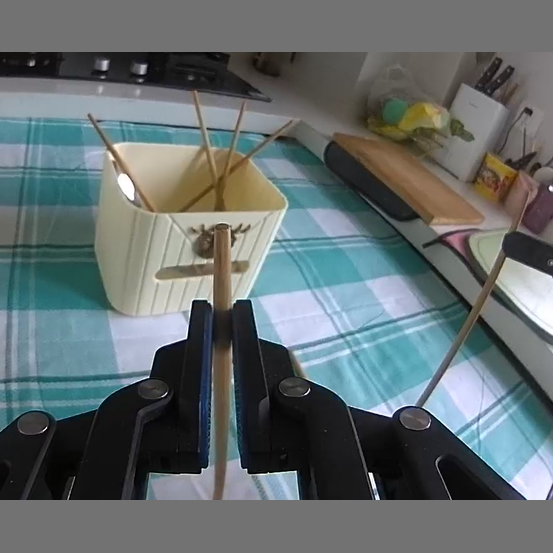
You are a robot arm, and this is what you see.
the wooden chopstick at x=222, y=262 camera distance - 15 centimeters.
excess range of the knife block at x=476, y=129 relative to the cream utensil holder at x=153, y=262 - 59 centimeters.
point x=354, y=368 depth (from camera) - 42 centimeters.
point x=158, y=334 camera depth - 36 centimeters.
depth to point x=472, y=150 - 94 centimeters.
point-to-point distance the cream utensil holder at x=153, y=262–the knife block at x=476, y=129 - 96 centimeters.
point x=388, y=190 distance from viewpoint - 69 centimeters.
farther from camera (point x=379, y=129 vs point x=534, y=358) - Point x=379, y=129.
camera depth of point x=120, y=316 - 36 centimeters.
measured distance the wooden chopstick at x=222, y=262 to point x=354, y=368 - 31 centimeters.
